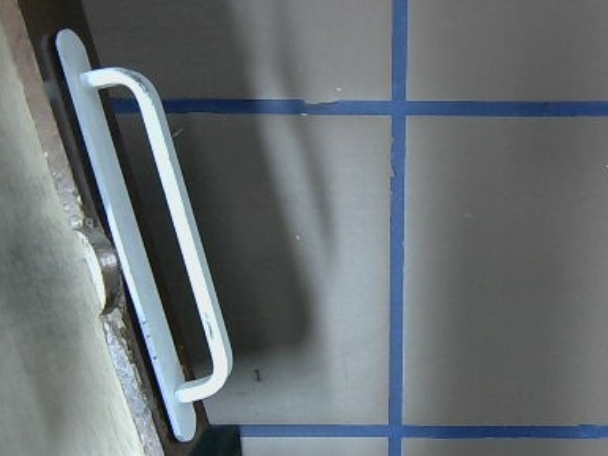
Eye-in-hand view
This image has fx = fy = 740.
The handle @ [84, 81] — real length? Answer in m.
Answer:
Approx. 0.174m.
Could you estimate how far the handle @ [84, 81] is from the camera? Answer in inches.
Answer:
Approx. 14.0in.
